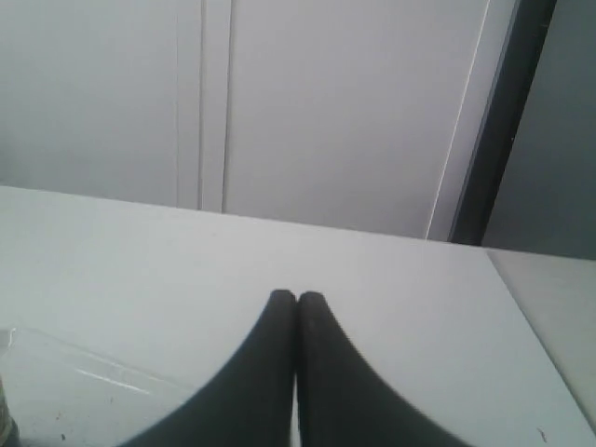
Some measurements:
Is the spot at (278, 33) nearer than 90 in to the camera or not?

Yes.

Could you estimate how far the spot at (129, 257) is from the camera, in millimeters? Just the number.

608

